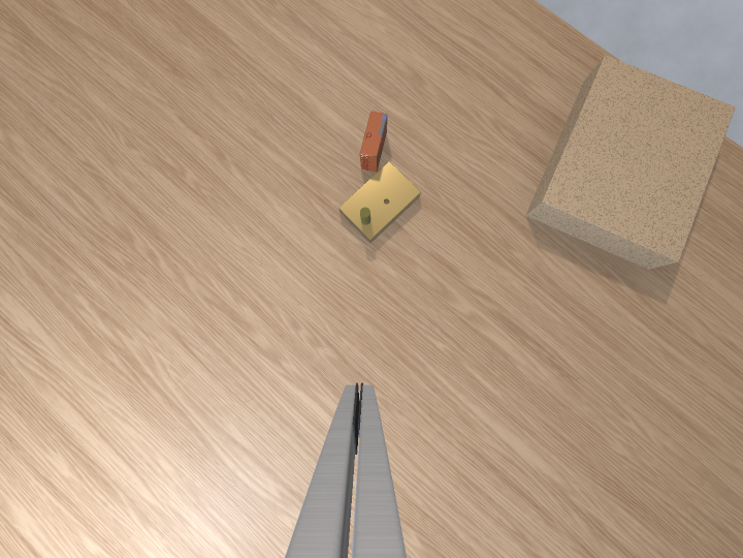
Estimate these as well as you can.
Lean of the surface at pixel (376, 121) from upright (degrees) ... 90°
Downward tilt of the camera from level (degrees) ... 81°
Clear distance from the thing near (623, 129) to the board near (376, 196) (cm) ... 12.1cm
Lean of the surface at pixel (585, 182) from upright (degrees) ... 90°
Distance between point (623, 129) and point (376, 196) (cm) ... 26.7cm
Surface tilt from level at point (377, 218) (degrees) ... 0°
